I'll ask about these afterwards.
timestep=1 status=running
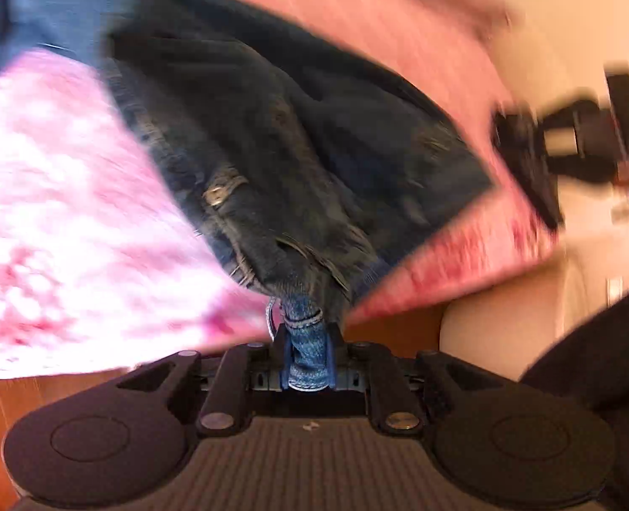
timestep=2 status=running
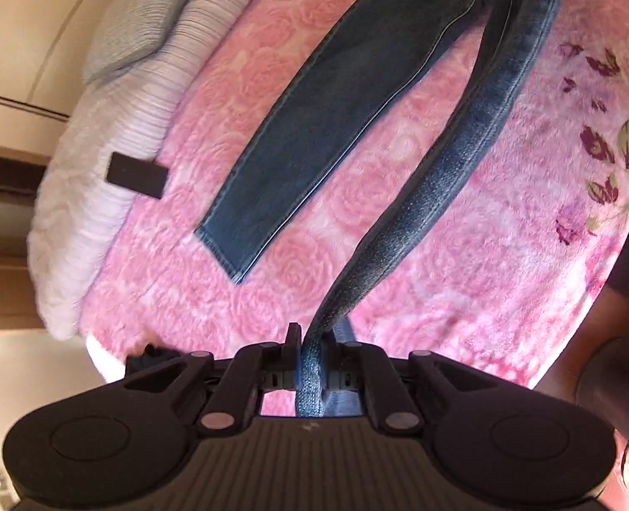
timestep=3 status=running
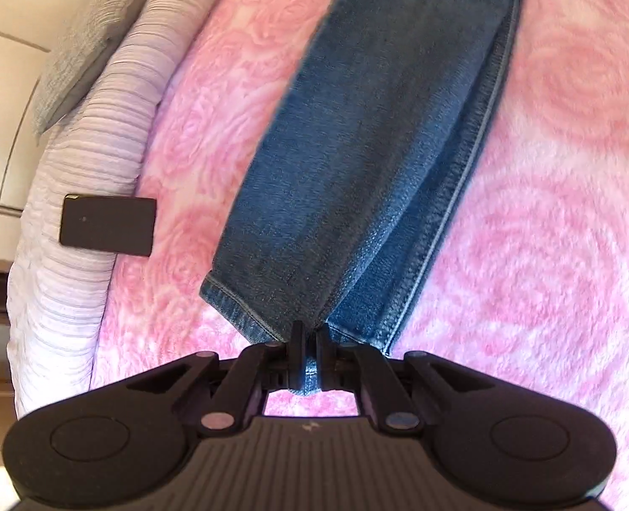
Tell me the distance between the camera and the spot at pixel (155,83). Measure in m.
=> ~0.364 metres
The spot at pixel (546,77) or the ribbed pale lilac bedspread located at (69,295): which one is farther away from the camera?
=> The ribbed pale lilac bedspread located at (69,295)
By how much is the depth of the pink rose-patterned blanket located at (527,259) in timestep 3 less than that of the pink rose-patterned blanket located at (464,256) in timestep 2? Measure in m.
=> 0.197 metres
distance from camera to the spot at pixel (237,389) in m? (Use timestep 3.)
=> ~0.075 metres
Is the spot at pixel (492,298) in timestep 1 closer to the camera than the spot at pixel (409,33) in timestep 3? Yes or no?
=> No
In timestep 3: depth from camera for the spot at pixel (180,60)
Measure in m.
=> ~0.369 metres
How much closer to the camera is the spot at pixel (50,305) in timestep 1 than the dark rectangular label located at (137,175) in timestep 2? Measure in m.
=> 0.428 metres
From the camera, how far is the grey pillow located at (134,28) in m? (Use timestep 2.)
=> ~0.518 metres
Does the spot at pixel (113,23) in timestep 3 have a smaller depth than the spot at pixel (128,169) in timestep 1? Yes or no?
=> No
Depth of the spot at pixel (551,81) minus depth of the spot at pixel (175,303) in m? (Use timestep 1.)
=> ~0.522 metres
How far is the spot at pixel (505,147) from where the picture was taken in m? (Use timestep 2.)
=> ~0.304 metres
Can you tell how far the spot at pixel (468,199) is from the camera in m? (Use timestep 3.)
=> ~0.165 metres
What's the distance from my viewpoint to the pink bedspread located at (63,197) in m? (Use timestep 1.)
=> ~0.203 metres
